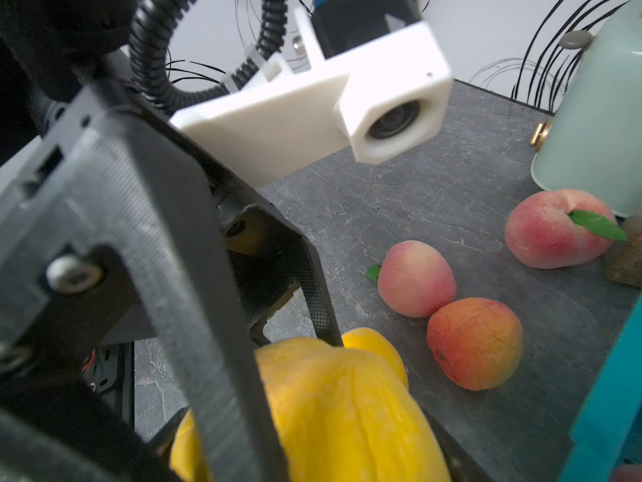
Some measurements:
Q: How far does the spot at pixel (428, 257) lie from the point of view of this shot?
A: 0.268 m
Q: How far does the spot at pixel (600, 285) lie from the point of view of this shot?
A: 0.290 m
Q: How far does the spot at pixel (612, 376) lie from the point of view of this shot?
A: 0.161 m
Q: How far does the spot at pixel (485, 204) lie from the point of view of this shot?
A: 0.375 m
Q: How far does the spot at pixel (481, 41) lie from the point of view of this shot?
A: 0.538 m
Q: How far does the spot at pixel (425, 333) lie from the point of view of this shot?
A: 0.293 m
